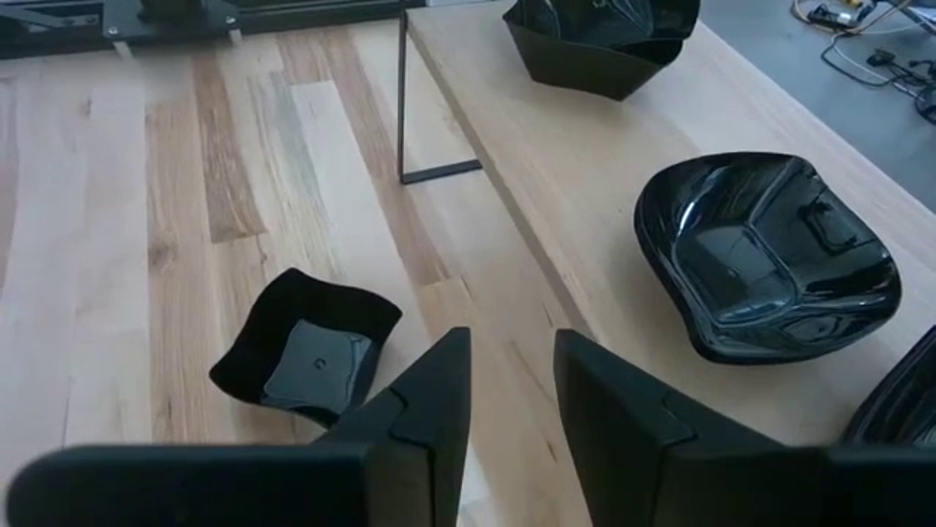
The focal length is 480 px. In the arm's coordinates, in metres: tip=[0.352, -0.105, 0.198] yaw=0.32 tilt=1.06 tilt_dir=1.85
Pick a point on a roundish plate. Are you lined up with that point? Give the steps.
Roundish plate: pixel (759, 256)
Going straight down, the gripper lands at: (454, 526)
Gap right in the picture ≈ 0.101 m
Gap up in the picture ≈ 0.058 m
Picture right, in the arm's axes = (cos(yaw), sin(yaw)) = (cos(0.32), sin(0.32)) = (0.949, 0.315)
Picture up, in the arm's axes = (-sin(yaw), cos(yaw)) = (-0.315, 0.949)
Move = gap right × picture right + gap up × picture up = 0.101 × (0.949, 0.315) + 0.058 × (-0.315, 0.949) = (0.078, 0.087) m
Target = tip + move = (0.352, -0.105) + (0.078, 0.087) = (0.430, -0.018) m
Distance to move = √(0.078² + 0.087²) = 0.117 m
Lined up (within 0.02 m)? 0.117 ≥ 0.02, so no
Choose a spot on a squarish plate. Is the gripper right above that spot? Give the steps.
Squarish plate: pixel (307, 350)
Going straight down, the gripper lands at: (454, 526)
Gap right in the picture ≈ -0.099 m
Gap up in the picture ≈ 0.099 m
Picture right, in the arm's axes = (cos(yaw), sin(yaw)) = (cos(0.32), sin(0.32)) = (0.949, 0.315)
Picture up, in the arm's axes = (-sin(yaw), cos(yaw)) = (-0.315, 0.949)
Move = gap right × picture right + gap up × picture up = -0.099 × (0.949, 0.315) + 0.099 × (-0.315, 0.949) = (-0.125, 0.063) m
Target = tip + move = (0.352, -0.105) + (-0.125, 0.063) = (0.227, -0.042) m
Distance to move = √((-0.125)² + 0.063²) = 0.140 m
Lined up (within 0.02 m)? 0.140 ≥ 0.02, so no
